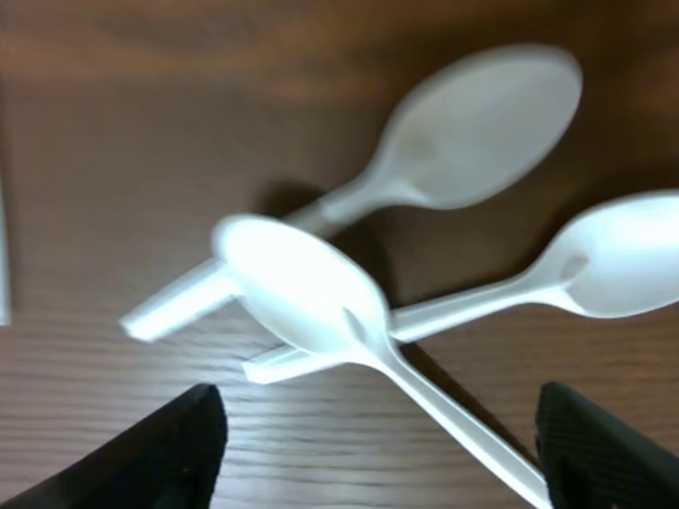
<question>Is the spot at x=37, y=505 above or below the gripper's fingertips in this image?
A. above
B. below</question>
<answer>B</answer>
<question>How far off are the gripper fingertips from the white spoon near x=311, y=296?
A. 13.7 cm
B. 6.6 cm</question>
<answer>B</answer>
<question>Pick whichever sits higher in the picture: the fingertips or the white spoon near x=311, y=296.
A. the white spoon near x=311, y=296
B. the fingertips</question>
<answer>A</answer>
